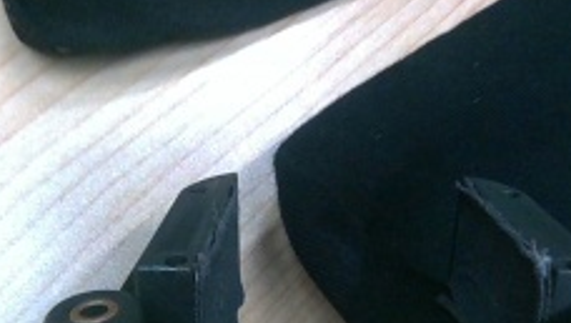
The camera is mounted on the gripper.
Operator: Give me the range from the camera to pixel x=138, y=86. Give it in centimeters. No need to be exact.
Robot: It's about 13 cm away.
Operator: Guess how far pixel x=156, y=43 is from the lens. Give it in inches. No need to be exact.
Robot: Maybe 5 in.
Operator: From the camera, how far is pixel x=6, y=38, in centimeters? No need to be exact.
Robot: Its depth is about 13 cm.
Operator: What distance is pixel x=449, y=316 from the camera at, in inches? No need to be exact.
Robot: I'd estimate 4 in.
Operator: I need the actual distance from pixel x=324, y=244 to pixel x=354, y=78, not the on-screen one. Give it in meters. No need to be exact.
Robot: Approximately 0.05 m.
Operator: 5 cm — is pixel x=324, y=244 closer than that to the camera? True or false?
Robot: False.
